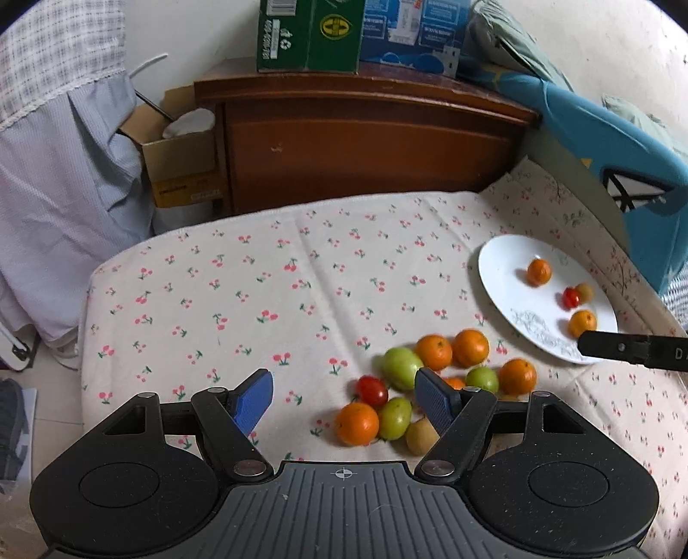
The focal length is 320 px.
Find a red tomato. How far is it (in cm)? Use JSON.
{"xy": [373, 390], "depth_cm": 21.8}
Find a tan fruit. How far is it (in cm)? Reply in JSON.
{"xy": [419, 436], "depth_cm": 19.3}
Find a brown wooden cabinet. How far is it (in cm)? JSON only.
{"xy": [366, 145], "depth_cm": 38.6}
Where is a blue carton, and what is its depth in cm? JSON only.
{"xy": [412, 34], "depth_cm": 44.0}
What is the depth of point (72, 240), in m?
0.368
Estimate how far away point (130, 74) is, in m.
0.484
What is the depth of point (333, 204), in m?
0.390
